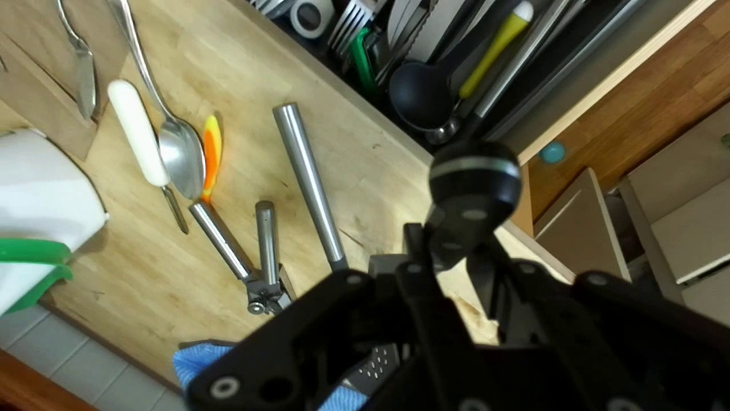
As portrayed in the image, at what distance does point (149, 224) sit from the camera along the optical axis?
51.5 cm

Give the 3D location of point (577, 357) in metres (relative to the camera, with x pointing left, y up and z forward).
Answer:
(-0.042, -0.030, 0.083)

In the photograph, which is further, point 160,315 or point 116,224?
point 160,315

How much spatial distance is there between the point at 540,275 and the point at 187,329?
610 millimetres

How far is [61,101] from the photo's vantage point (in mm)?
441

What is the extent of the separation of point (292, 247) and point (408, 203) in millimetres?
154

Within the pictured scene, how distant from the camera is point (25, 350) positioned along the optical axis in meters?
0.657

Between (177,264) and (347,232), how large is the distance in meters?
0.255

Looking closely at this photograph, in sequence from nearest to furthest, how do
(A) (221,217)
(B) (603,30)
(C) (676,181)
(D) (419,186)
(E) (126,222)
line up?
1. (D) (419,186)
2. (B) (603,30)
3. (A) (221,217)
4. (E) (126,222)
5. (C) (676,181)

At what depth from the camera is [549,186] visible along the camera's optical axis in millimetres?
1285

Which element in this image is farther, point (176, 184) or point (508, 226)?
point (176, 184)

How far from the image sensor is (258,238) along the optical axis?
436mm

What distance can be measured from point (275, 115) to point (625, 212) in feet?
3.531

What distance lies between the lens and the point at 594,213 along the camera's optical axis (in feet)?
3.544

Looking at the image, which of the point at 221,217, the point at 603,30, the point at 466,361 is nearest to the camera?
the point at 466,361

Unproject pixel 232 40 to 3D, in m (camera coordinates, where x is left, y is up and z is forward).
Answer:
(0.114, 0.140, 0.354)

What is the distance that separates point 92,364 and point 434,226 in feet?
2.538

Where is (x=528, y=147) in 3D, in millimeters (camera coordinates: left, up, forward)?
(-168, 62, 435)

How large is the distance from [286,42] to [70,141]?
295 mm

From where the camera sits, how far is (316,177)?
390 mm

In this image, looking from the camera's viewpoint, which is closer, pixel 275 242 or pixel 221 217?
pixel 275 242

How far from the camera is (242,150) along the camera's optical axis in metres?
0.415

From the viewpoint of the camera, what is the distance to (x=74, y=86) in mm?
427
